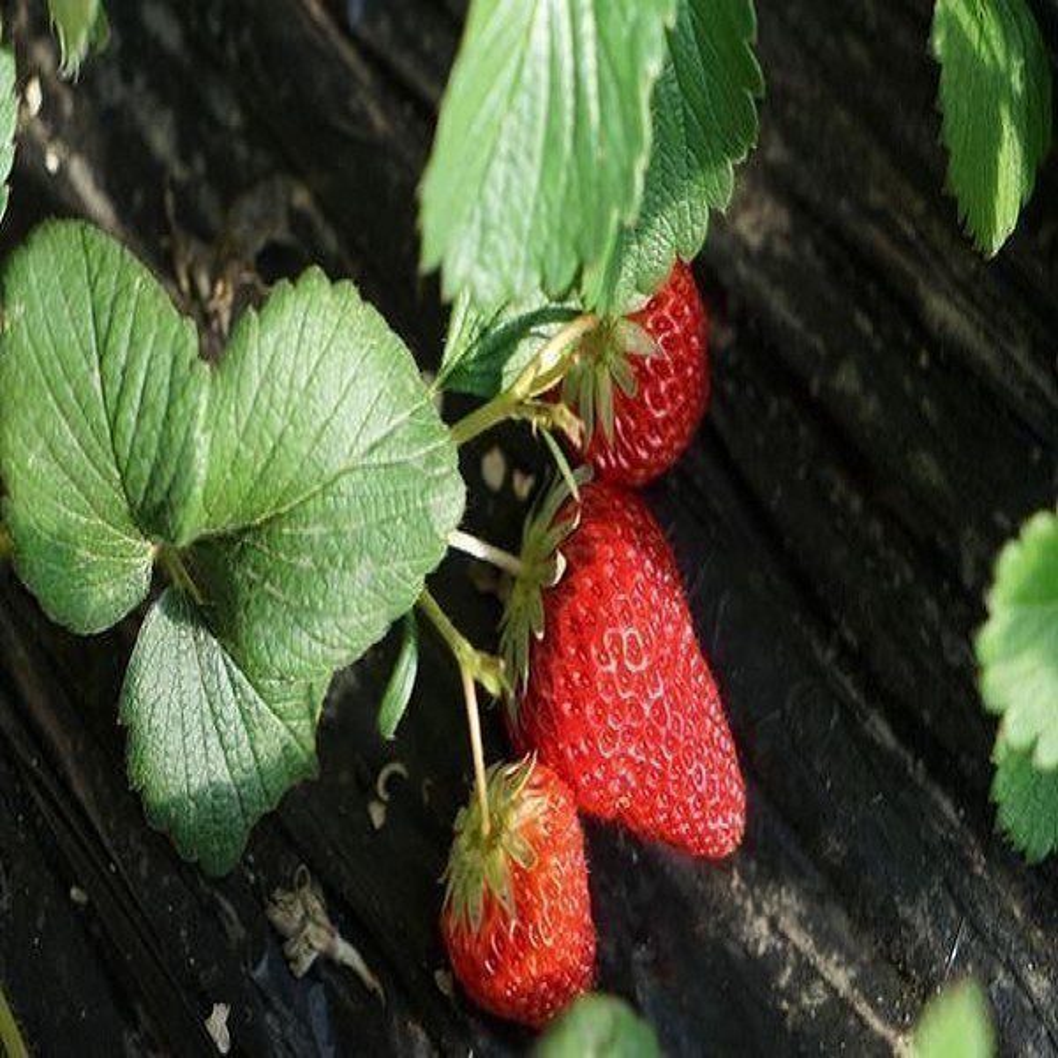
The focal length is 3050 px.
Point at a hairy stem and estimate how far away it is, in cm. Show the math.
Location: (469, 686)
Edges: (427, 591), (487, 833)
Span in pixels = √((487 - 427)² + (833 - 591)²) = 249 px
Physical span ≈ 3.0 cm
Distance from the camera = focal length · physical span / span in pixels = 3050 · 3.0 / 249 = 36.7 cm
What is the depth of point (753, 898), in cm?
38.1
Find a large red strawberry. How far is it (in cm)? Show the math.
Location: (619, 676)
Edges: (552, 492), (693, 852)
Span in pixels = √((693 - 552)² + (852 - 492)²) = 387 px
Physical span ≈ 4.7 cm
Distance from the camera = focal length · physical span / span in pixels = 3050 · 4.7 / 387 = 37.0 cm
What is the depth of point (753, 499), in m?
0.385
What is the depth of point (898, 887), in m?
0.377
